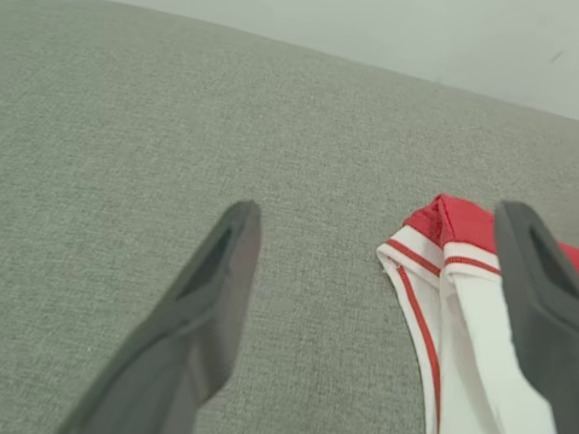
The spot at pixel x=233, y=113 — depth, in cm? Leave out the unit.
35.4

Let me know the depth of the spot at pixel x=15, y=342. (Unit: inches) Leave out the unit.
8.9

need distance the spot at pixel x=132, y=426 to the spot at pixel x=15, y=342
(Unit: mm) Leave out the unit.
173

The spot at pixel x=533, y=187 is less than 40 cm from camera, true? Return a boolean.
true

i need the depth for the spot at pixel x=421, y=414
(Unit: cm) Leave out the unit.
22.2

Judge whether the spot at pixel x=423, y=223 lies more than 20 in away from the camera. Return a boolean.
false

